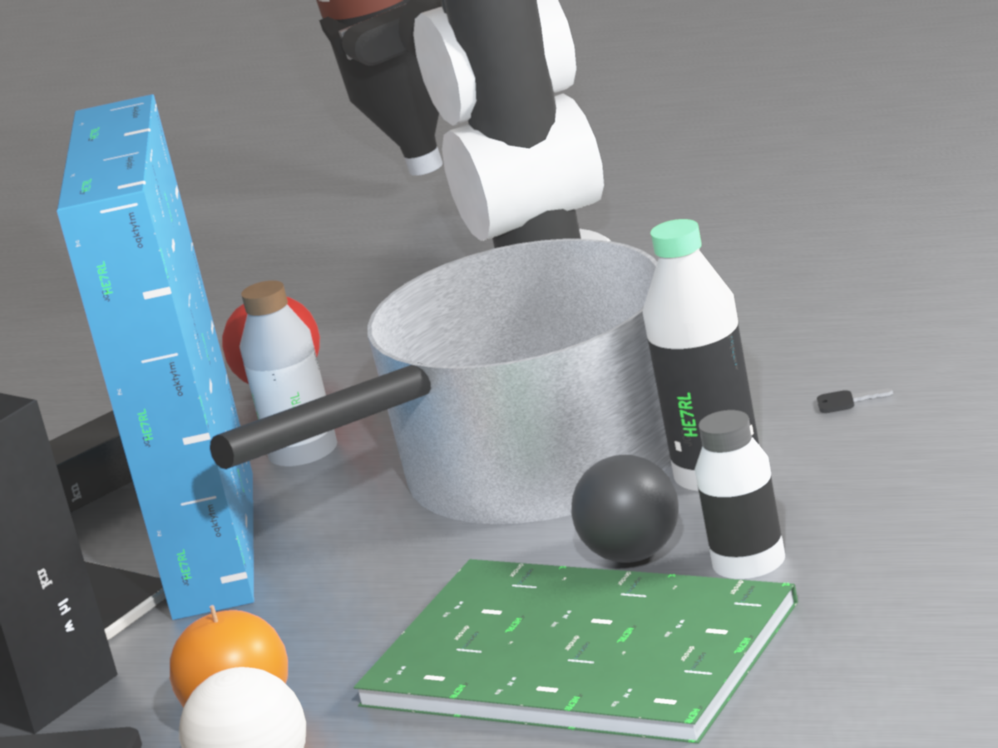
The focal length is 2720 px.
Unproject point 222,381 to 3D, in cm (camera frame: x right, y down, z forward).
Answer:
(-18.7, 0.5, 183.7)

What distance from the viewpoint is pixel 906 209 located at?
2.11 metres

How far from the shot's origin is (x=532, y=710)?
1.53 m

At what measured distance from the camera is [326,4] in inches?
88.50

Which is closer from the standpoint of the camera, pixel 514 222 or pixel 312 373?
pixel 312 373

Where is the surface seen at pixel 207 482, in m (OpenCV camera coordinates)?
(-0.182, 0.068, 1.700)

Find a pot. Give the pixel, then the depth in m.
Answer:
[503,411], 1.728 m

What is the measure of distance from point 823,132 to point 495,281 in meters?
0.51

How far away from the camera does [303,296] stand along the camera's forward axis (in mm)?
2195

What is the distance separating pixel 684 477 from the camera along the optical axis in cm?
175.9

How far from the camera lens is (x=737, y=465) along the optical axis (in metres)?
1.61

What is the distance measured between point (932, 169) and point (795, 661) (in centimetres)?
73.3

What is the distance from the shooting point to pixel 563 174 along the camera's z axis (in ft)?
6.61

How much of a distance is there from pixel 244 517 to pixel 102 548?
12.0 cm

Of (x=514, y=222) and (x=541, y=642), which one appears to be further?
(x=514, y=222)

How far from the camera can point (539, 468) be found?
5.725 ft

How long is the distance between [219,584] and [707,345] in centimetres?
34.4

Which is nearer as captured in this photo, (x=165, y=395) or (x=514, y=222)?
(x=165, y=395)

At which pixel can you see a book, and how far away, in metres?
(580, 649), 1.578 metres
